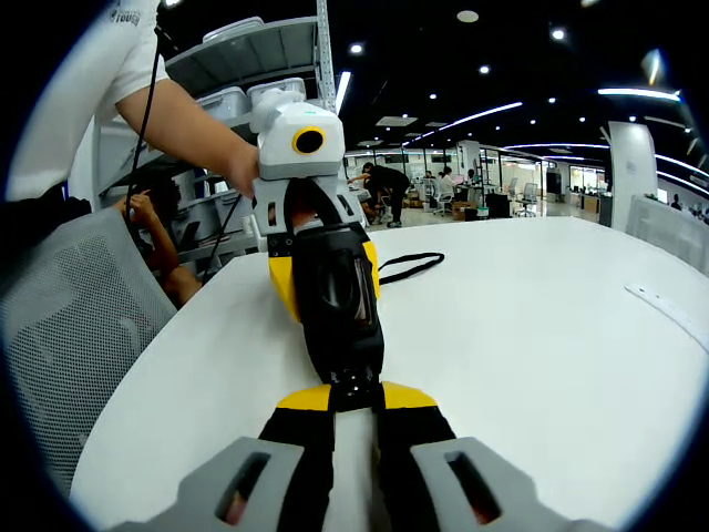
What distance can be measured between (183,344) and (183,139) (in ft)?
0.764

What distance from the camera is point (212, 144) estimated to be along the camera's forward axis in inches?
8.04

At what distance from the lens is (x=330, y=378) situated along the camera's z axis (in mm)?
121

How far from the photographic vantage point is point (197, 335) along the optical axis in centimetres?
19.0

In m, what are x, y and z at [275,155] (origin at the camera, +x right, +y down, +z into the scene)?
(-0.066, -0.093, 0.160)

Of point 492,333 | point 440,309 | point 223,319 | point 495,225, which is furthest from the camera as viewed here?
point 495,225

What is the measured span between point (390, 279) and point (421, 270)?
4.6cm

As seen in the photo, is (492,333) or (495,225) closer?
(492,333)

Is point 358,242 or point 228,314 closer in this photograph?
point 358,242

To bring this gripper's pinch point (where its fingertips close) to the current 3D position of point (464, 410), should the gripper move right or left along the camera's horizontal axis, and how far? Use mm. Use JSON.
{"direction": "right", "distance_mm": 51}

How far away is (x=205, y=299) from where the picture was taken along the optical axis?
271 mm

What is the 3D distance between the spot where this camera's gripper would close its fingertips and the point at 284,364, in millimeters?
62

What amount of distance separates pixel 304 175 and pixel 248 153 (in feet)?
0.266

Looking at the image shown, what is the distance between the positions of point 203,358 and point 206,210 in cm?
122.0

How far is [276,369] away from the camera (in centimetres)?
14.5

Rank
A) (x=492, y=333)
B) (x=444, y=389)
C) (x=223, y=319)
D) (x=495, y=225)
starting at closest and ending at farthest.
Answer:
(x=444, y=389) → (x=492, y=333) → (x=223, y=319) → (x=495, y=225)

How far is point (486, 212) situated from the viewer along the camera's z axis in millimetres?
3754

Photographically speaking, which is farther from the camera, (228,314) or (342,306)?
(228,314)

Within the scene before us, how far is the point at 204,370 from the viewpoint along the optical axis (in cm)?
14.2

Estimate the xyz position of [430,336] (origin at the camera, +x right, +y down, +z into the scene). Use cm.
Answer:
(5.3, 4.6, 16.3)

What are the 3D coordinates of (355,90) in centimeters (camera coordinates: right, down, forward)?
(-5.7, -319.6, 316.4)

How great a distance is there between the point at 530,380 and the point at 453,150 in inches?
254.52

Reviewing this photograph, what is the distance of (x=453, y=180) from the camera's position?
15.413 ft

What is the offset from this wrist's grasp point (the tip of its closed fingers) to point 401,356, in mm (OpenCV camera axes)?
(25, -7, 23)

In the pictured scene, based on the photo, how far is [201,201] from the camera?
1.019 metres

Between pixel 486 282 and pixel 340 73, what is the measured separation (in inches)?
132.72

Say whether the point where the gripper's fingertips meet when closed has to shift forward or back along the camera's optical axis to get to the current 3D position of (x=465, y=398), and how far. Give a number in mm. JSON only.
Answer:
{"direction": "back", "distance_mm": 20}
